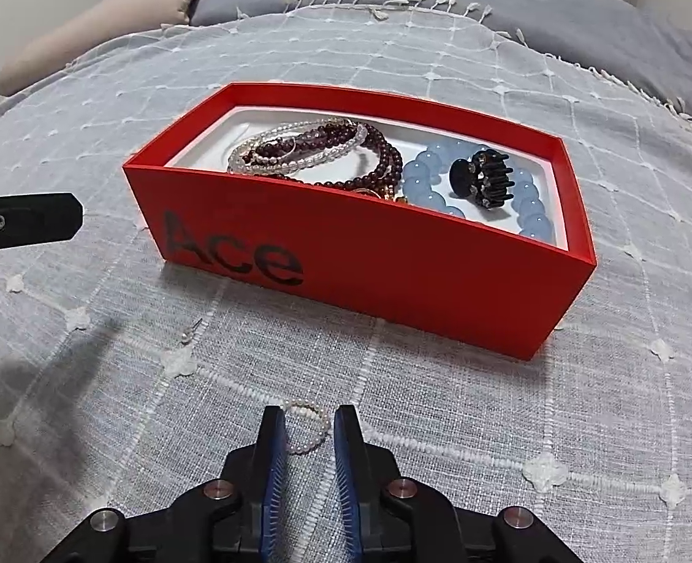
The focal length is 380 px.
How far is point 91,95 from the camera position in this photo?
0.402 m

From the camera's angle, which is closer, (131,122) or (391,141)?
(391,141)

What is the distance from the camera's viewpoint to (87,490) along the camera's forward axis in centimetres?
10.0

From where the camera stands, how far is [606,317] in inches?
5.94

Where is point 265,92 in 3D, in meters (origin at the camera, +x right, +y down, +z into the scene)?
(-0.041, -0.105, 0.186)

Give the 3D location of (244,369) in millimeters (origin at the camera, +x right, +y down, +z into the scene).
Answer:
(-39, 33, 138)

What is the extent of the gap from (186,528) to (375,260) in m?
0.099

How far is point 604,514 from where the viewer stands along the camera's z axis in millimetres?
93

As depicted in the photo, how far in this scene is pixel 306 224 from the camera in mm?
126

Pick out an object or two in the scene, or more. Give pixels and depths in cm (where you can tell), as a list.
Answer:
- small pearl ring (307, 427)
- red box (371, 264): 13.1 cm
- loose-weave bedspread (646, 411)

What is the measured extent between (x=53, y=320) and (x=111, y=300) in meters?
0.038

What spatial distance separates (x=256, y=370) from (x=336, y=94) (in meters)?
0.139

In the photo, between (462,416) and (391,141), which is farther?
(391,141)

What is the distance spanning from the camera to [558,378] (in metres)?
0.131

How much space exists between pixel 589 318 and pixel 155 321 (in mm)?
199

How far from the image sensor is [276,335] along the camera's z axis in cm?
14.8

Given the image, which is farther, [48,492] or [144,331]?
[144,331]

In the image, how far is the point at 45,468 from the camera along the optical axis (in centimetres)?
10.3
